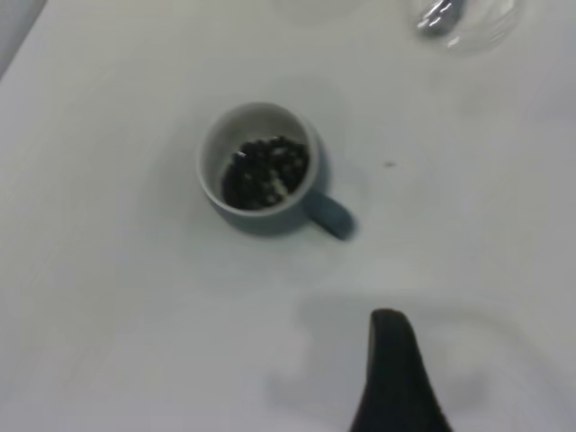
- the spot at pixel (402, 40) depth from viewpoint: 46.0 centimetres
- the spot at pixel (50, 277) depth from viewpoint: 45.6 centimetres
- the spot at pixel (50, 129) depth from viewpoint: 48.0 centimetres
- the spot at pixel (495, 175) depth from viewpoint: 43.4 centimetres
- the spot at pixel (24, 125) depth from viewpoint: 48.3 centimetres
